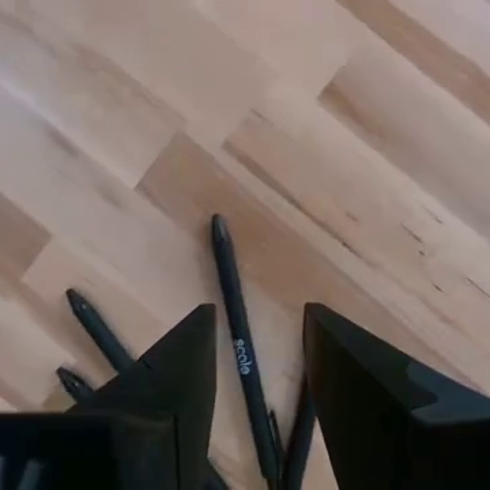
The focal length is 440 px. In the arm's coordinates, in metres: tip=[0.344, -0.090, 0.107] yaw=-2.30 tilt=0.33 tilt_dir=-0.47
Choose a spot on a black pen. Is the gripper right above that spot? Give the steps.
Black pen: pixel (222, 244)
Going straight down, the gripper lands at: (261, 271)
Offset right in the picture ≈ -0.020 m
Offset up in the picture ≈ 0.014 m
Picture right, in the arm's axes = (cos(yaw), sin(yaw)) = (cos(-2.30), sin(-2.30)) = (-0.666, -0.746)
Picture up, in the arm's axes = (-sin(yaw), cos(yaw)) = (0.746, -0.666)
Move = offset right × picture right + offset up × picture up = -0.020 × (-0.666, -0.746) + 0.014 × (0.746, -0.666) = (0.024, 0.006) m
Goal = tip + move = (0.344, -0.090) + (0.024, 0.006) = (0.368, -0.084) m
Length of the move = √(0.024² + 0.006²) = 0.025 m
Lined up (within 0.02 m)? 0.025 ≥ 0.02, so no
